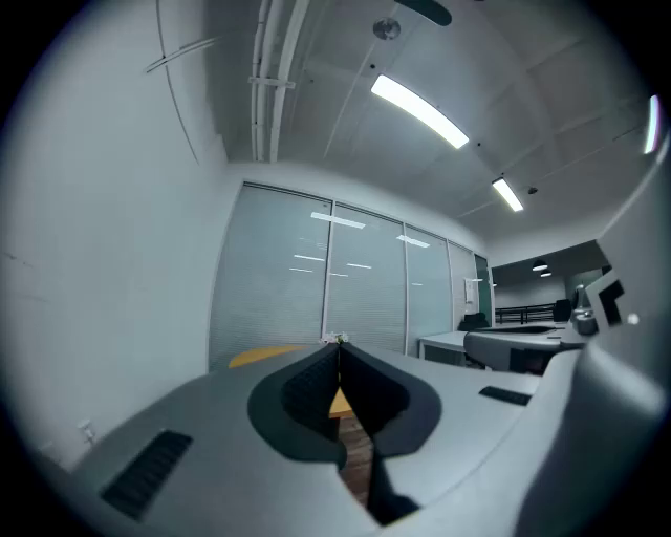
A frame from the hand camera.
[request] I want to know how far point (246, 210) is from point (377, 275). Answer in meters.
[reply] 1.57
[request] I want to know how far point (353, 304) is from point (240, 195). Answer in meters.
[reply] 1.64
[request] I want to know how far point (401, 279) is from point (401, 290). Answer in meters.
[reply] 0.13
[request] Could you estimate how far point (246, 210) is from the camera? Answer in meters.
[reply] 1.39
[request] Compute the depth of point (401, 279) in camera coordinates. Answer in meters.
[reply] 1.92
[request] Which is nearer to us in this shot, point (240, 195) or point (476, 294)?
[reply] point (240, 195)
